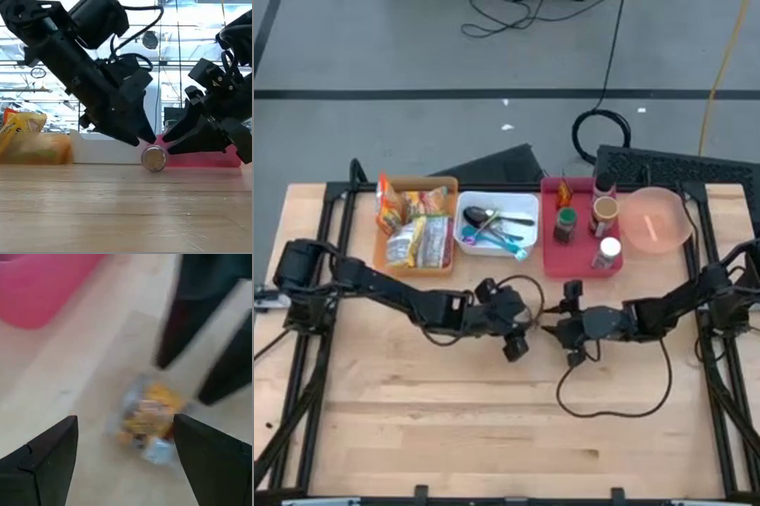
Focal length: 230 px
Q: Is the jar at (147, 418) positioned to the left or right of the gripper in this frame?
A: right
